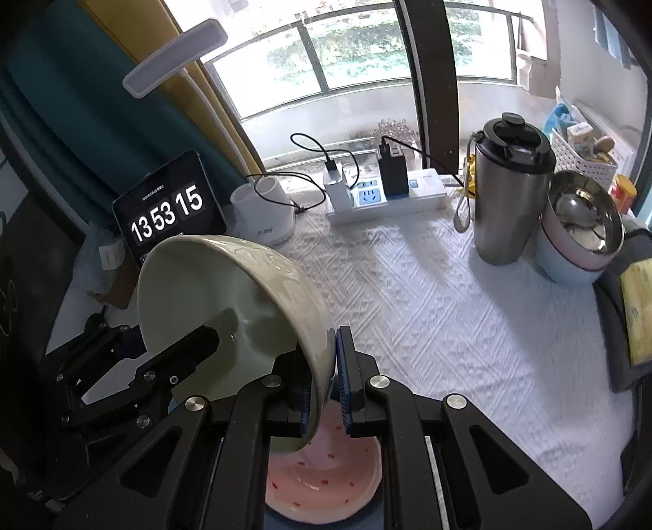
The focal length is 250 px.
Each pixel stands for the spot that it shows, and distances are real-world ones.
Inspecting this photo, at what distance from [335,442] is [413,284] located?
7.81 inches

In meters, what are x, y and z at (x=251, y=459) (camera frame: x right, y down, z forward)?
(-0.017, 0.047, 0.046)

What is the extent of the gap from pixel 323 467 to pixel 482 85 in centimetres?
213.8

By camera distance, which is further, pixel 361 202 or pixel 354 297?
pixel 361 202

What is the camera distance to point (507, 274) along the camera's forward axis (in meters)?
0.248

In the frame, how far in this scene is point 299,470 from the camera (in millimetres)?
190

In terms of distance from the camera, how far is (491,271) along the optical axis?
0.259m

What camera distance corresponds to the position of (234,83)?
145.3 cm

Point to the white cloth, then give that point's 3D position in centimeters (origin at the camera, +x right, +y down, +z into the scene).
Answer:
[448, 325], at (13.8, 6.5, 24.5)

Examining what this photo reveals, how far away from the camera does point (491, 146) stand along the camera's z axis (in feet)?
0.540

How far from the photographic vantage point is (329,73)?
1.393 metres

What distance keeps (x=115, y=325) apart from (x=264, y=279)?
1.867ft

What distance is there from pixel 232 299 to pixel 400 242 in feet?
0.808

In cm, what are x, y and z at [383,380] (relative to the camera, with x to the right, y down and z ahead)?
(2.1, 3.9, 7.8)

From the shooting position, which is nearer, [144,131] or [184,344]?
[184,344]

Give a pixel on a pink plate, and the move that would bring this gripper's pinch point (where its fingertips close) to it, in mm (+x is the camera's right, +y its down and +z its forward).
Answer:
(326, 481), offset (3, 174, 48)

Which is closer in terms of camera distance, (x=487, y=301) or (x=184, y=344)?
(x=184, y=344)

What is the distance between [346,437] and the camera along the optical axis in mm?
200

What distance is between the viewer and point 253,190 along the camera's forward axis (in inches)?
15.21
